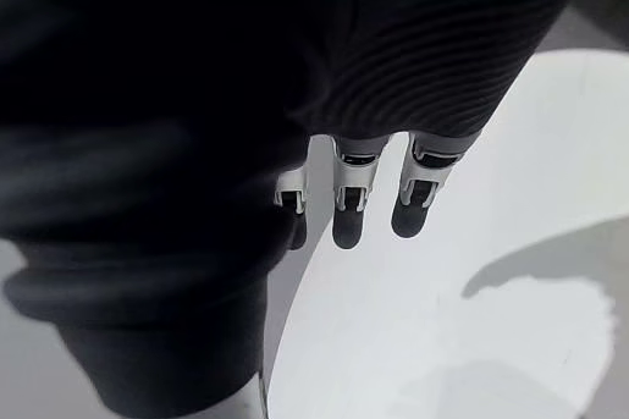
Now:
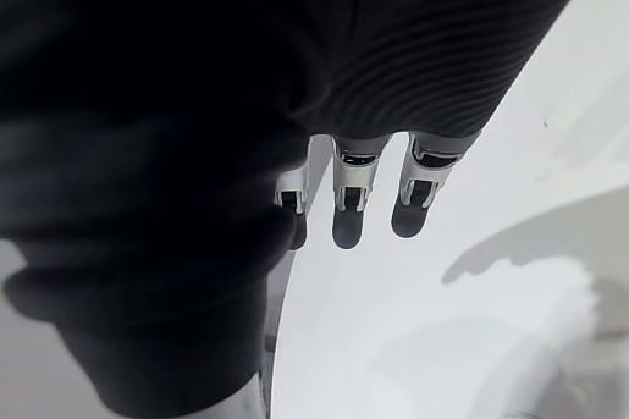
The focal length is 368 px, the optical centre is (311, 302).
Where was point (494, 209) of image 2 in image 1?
[406, 363]
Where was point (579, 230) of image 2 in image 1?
[453, 392]
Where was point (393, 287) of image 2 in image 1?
[348, 416]
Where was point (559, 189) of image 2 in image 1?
[441, 358]
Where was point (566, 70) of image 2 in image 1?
[437, 270]
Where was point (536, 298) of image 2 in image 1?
out of view
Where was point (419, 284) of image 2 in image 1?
[365, 416]
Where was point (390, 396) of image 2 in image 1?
out of view
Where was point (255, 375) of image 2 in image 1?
on the gripper
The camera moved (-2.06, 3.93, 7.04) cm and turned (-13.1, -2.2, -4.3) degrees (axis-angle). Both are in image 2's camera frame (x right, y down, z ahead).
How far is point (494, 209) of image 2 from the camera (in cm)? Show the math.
Same point in image 1: (406, 363)
Lens distortion: small
Without the rotation = (406, 363) rotated by (13.1, 2.2, 4.3) degrees = (418, 286)
Disparity in y = 286 − 209 = 77 px
Pixels from centre = 286 − 302 = -16 px
Depth = (focal length × move down − pixels from centre × move ahead) ÷ disparity = (368 × 3.93 − (-16) × 7.04) ÷ 77 = (1446.24 − (-112.64)) ÷ 77 = 1558.88 ÷ 77 = 20.2 cm
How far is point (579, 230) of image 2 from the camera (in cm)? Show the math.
Same point in image 1: (453, 392)
Lens distortion: small
Without the rotation = (453, 392) rotated by (13.1, 2.2, 4.3) degrees = (461, 318)
Disparity in x = 461 − 579 = -118 px
Pixels from centre = 461 − 311 = 150 px
Depth = (focal length × move right − pixels from centre × move ahead) ÷ disparity = (368 × (-2.06) − 150 × 7.04) ÷ (-118) = (-758.08 − 1056) ÷ (-118) = -1814.08 ÷ (-118) = 15.4 cm
